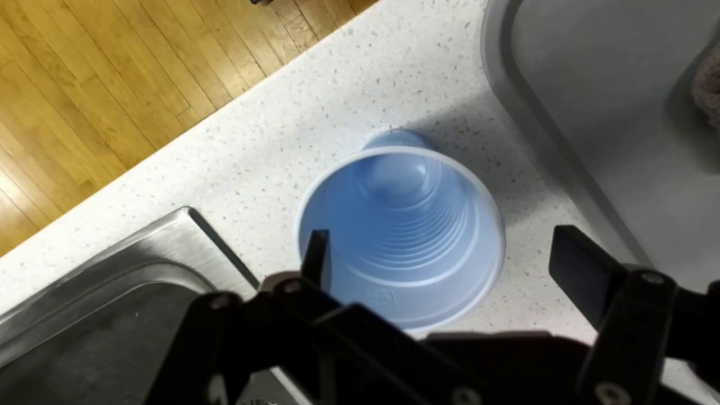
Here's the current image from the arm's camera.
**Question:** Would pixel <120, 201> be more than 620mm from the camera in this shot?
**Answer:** No

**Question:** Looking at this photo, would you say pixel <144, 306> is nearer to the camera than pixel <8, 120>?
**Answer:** Yes

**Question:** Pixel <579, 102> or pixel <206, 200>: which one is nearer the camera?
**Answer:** It's pixel <579, 102>.

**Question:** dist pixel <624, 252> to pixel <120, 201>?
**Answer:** Roughly 370mm.

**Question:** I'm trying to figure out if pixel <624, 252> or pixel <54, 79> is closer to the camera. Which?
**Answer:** It's pixel <624, 252>.

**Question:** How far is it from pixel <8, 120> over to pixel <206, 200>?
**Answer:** That's roughly 1327mm.

